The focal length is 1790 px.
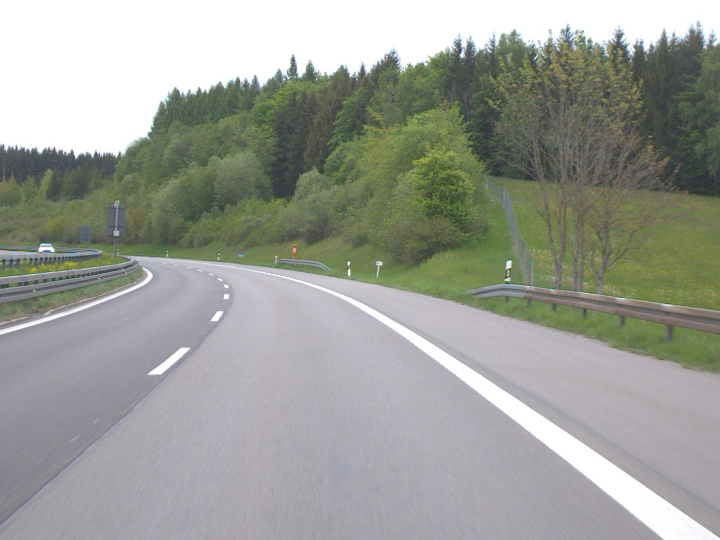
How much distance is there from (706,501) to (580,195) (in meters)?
52.1

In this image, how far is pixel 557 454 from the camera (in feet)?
44.5

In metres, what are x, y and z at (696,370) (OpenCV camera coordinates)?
(4.44, 1.31, 23.58)

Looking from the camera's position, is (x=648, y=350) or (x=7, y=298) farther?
(x=7, y=298)

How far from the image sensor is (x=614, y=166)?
61.8m

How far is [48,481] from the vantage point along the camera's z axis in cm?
1186

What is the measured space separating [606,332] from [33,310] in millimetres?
14024

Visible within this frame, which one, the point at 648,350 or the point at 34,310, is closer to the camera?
the point at 648,350

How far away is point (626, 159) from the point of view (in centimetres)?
5898

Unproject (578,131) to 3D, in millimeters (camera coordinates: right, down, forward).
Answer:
(7637, -4796, 62316)

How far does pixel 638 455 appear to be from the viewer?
13435mm

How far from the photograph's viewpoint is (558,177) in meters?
62.9

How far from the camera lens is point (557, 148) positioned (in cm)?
6242

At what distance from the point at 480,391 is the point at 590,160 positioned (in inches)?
1688

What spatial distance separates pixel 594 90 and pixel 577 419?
150ft

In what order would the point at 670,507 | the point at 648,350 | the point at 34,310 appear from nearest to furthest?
the point at 670,507, the point at 648,350, the point at 34,310

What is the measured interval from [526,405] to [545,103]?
4495cm

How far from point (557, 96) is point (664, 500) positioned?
49.2 metres

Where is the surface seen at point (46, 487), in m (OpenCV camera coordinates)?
(-2.01, 1.38, 11.42)

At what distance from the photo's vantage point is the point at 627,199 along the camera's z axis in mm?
59463

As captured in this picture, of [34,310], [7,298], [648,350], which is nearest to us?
[648,350]
